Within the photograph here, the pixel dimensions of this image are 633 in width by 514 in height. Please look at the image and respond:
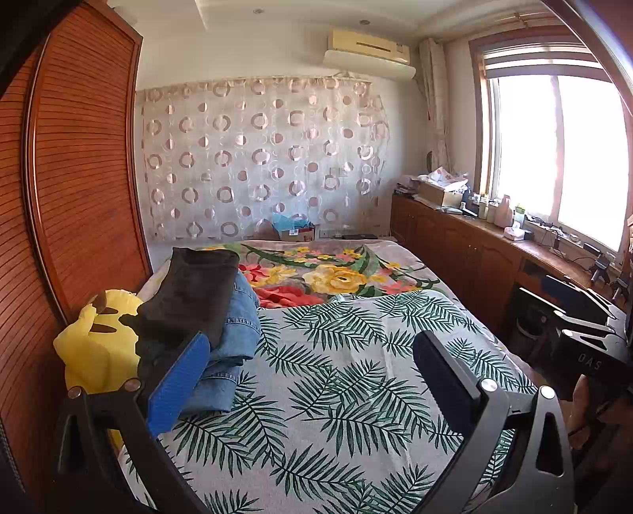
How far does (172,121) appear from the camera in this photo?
157.1 cm

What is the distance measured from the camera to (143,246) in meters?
1.098

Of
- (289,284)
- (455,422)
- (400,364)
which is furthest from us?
(289,284)

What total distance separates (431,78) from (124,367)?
2727 millimetres

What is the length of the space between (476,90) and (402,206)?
1.350m

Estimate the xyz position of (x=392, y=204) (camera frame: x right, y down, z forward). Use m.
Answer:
(0.808, -0.618, 2.269)

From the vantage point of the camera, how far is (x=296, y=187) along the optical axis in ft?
6.782

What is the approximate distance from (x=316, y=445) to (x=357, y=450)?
4.9 centimetres

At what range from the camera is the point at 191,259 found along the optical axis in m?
0.415

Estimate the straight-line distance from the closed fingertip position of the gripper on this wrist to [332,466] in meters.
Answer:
0.207

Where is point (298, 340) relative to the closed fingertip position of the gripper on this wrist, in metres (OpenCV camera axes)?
(-0.022, 0.093, 0.279)

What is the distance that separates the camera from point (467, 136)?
5.096 ft

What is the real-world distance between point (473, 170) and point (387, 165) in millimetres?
830

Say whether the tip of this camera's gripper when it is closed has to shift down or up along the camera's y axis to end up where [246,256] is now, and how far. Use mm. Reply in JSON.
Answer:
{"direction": "up", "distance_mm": 96}

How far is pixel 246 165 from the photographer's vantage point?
1891 millimetres

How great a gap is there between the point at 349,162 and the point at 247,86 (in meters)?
1.145

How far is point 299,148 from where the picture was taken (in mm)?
1925

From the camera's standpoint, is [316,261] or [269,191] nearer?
[316,261]

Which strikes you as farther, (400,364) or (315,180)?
(315,180)

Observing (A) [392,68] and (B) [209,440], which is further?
(A) [392,68]

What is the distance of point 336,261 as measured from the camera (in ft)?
4.428

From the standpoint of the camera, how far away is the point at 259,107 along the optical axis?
1.705 m

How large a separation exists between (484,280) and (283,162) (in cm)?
179.2

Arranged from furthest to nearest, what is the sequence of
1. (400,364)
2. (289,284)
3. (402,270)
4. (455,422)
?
(402,270), (289,284), (400,364), (455,422)

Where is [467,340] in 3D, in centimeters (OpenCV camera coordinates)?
(30.5, 14.4, 39.0)

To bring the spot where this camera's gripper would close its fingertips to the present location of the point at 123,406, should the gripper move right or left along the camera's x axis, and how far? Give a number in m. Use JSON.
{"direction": "left", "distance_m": 0.058}

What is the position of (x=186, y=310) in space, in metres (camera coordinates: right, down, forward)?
(-0.169, 0.060, 0.297)
